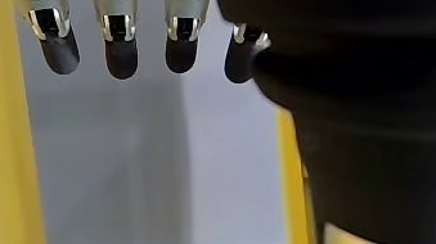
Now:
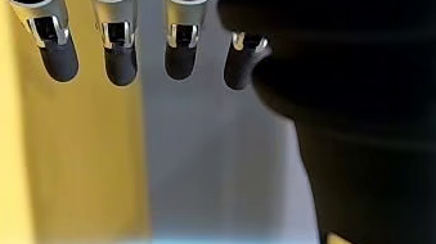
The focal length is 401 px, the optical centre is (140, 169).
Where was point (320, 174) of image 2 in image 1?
on the gripper
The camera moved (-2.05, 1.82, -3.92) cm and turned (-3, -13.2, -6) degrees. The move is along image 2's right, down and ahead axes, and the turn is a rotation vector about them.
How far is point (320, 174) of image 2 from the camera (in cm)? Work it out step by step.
In image 1: it moves with the camera, so can't triangulate
Depth: about 6.2 cm
